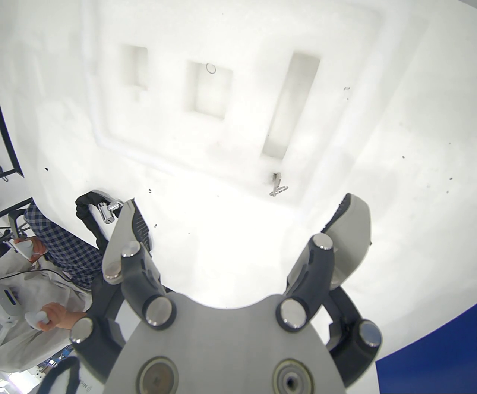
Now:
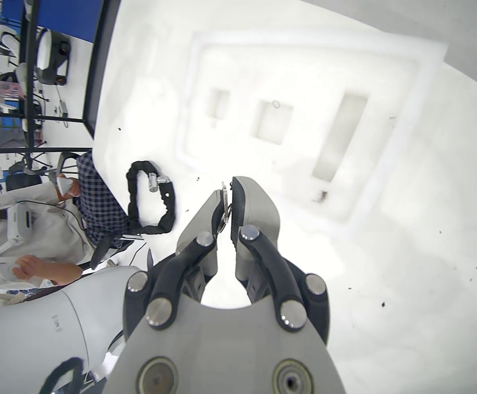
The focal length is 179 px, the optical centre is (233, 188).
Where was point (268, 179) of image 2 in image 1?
[216, 168]
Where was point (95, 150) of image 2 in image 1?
[36, 199]
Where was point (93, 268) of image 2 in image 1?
hidden
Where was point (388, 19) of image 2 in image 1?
out of view
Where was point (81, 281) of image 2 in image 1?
hidden
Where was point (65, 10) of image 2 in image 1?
out of view
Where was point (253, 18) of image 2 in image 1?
out of view
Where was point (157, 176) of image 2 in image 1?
[107, 204]
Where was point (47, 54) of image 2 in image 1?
out of view
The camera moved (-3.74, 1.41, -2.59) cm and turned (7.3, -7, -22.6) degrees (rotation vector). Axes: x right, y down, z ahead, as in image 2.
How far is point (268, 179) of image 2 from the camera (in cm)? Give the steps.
Match in image 1: (216, 168)
Lens distortion: small
Corrected for the turn = (216, 168) rotated by (-7.3, 7, 22.6) degrees = (242, 190)
Parallax in x = 242 - 268 = -26 px
Pixels from centre = 242 - 233 = 9 px
Depth = (focal length * move right - pixels from centre * move ahead) / parallax = (179 * (-3.74) - 9 * (-2.59)) / (-26) = (-669.46 - (-23.31)) / (-26) = -646.15 / (-26) = 24.9 cm
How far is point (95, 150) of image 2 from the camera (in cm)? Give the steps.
Match in image 1: (36, 199)
Lens distortion: too large to triangulate
Depth ~ 60.2 cm
